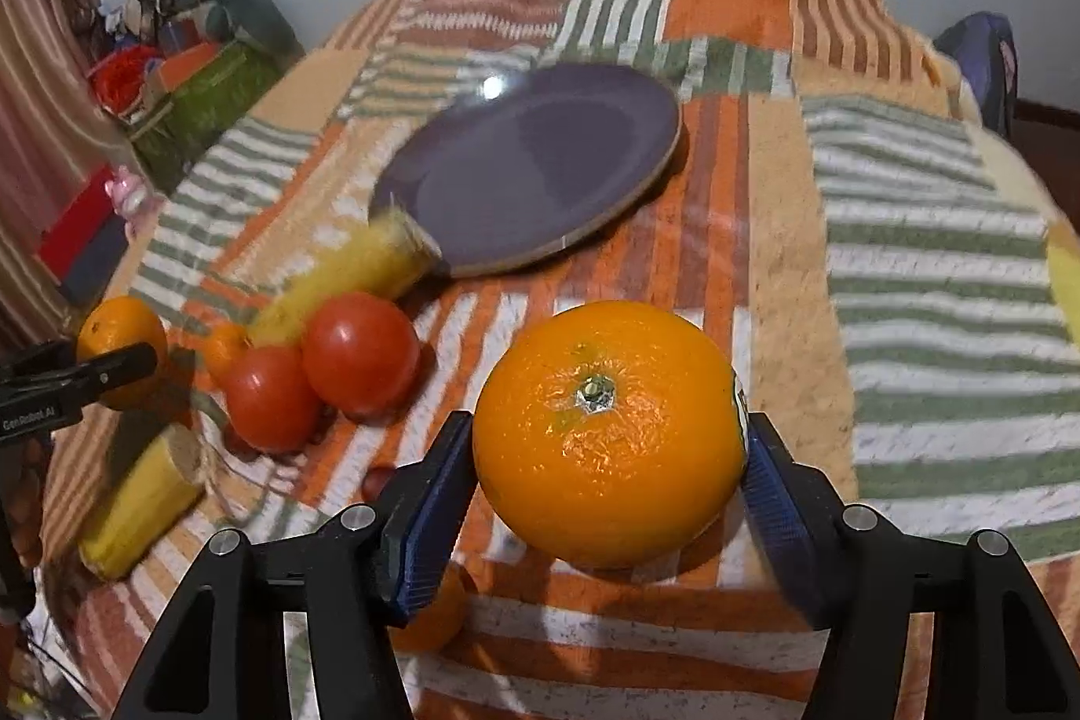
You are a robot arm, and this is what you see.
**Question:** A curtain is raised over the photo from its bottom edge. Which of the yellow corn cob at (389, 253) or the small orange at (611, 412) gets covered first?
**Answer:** the small orange

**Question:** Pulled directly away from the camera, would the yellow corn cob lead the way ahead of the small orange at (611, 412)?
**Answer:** yes

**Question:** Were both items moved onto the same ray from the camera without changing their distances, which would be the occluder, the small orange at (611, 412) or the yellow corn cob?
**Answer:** the small orange

